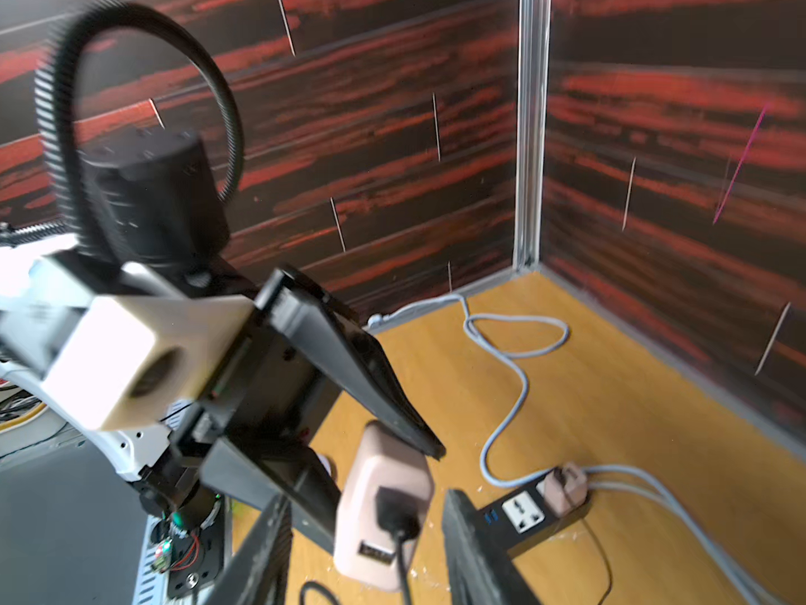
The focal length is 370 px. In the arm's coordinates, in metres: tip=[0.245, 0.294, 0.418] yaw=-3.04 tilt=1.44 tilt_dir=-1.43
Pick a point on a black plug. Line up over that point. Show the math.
Black plug: at (395, 515)
Spot straight below the gripper: (390, 591)
Offset right in the image: about 0.006 m
Offset up in the image: about 0.015 m
Image right, in the arm's axes = (cos(yaw), sin(yaw)) = (cos(-3.04), sin(-3.04)) = (-0.995, -0.101)
Image up, in the arm's axes = (-sin(yaw), cos(yaw)) = (0.101, -0.995)
Move = offset right * image right + offset up * image up = 0.006 * (-0.995, -0.101) + 0.015 * (0.101, -0.995) = (-0.004, -0.016) m
New position = tip + move = (0.245, 0.294) + (-0.004, -0.016) = (0.241, 0.278) m
Length of the move = sqrt((-0.004)^2 + (-0.016)^2) = 0.016 m
Lined up before moving (within 0.02 m)? 0.016 < 0.02, so yes
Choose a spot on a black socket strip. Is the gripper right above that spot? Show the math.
Black socket strip: at (534, 513)
Spot straight below the gripper: (390, 591)
Offset right in the image: about 0.125 m
Offset up in the image: about 0.182 m
Image right, in the arm's axes = (cos(yaw), sin(yaw)) = (cos(-3.04), sin(-3.04)) = (-0.995, -0.101)
Image up, in the arm's axes = (-sin(yaw), cos(yaw)) = (0.101, -0.995)
Move = offset right * image right + offset up * image up = 0.125 * (-0.995, -0.101) + 0.182 * (0.101, -0.995) = (-0.106, -0.194) m
New position = tip + move = (0.245, 0.294) + (-0.106, -0.194) = (0.139, 0.100) m
Length of the move = sqrt((-0.106)^2 + (-0.194)^2) = 0.221 m
Lined up (within 0.02 m)? 0.221 >= 0.02, so no
